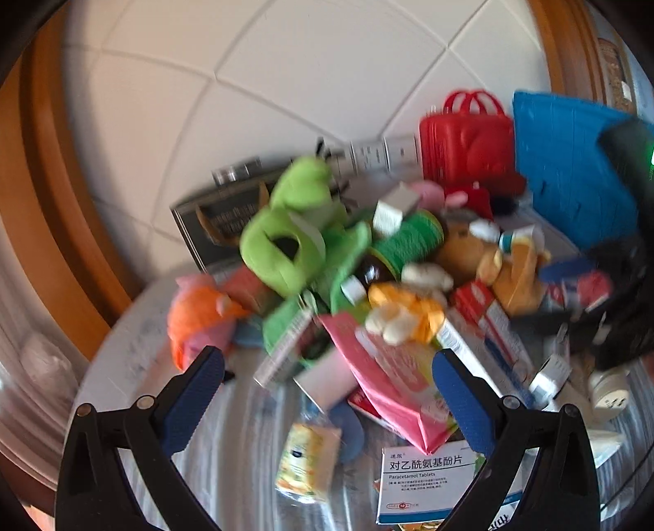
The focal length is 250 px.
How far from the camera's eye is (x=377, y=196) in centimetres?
62.8

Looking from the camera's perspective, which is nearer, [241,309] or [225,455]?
[225,455]

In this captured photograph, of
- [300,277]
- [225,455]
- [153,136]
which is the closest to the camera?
[225,455]

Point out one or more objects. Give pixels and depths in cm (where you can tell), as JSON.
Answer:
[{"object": "dark metal box", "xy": [220, 221], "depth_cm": 48.4}, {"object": "Paracetamol box", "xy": [426, 479], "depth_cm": 13.0}, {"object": "blue bin", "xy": [566, 171]}, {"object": "pink packet", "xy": [393, 381], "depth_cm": 19.1}]

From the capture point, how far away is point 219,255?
52.2cm

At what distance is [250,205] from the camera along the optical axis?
478 mm

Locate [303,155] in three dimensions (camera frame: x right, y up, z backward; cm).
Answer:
(-5.6, 25.9, -55.5)

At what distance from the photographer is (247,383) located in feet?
0.93

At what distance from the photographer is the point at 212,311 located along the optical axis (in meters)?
0.29

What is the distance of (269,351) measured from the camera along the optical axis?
304 mm

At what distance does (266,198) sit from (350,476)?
0.46 m

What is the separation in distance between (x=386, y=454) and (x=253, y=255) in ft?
0.82

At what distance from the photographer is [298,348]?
0.910ft

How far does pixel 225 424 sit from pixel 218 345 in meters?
0.11

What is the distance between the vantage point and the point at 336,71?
45.5 centimetres

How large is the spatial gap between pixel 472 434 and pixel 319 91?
24.43 inches

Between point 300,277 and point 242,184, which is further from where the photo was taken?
point 242,184

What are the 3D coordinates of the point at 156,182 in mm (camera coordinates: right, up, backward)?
(-429, 216, -510)
